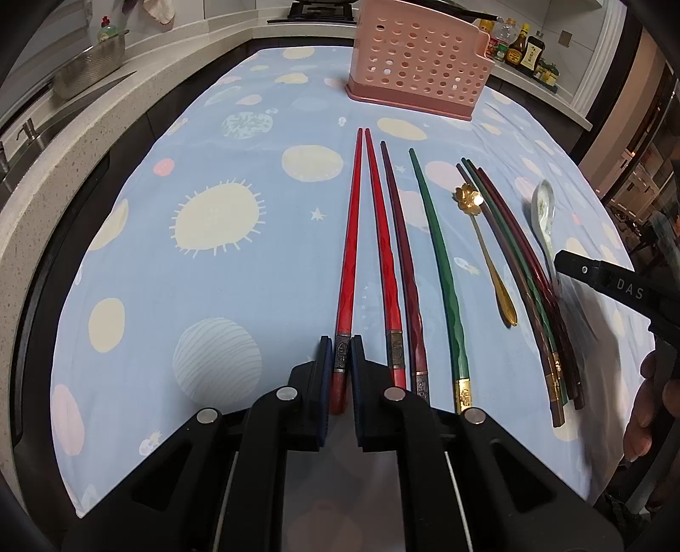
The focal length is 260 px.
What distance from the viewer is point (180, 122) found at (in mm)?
218

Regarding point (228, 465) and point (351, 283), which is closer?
point (228, 465)

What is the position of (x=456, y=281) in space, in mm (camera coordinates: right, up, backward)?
(73, -4, -153)

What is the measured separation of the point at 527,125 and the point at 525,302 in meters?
0.471

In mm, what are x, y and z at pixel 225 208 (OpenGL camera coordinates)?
(-79, 46, -162)

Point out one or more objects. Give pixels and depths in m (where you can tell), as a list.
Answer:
- blue planet-print cloth (213, 170): 0.180 m
- metal colander (92, 64)
- dark red chopstick (402, 255): 0.157 m

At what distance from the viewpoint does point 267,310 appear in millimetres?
132

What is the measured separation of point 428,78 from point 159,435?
412mm

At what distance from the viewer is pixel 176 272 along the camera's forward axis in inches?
5.32

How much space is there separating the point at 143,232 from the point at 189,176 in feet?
0.196

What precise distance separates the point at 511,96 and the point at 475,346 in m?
0.959

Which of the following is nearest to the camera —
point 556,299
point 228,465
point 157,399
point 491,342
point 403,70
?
point 228,465

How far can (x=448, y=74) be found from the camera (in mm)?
236

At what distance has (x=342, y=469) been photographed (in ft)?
0.314

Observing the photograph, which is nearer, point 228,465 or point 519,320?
point 228,465

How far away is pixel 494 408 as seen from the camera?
11.4 cm

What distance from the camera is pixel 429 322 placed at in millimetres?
138

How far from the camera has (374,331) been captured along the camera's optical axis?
0.434ft
